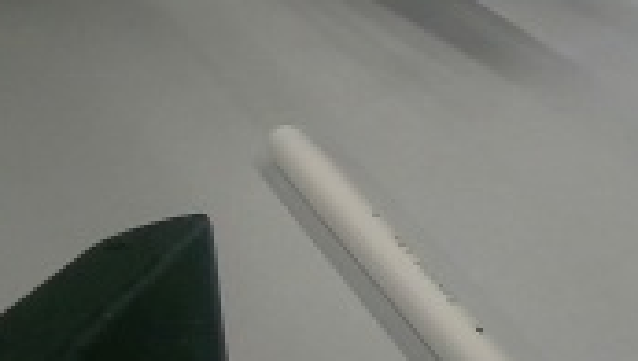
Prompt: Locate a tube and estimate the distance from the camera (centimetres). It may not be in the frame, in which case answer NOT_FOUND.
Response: <437, 314>, 18.3cm

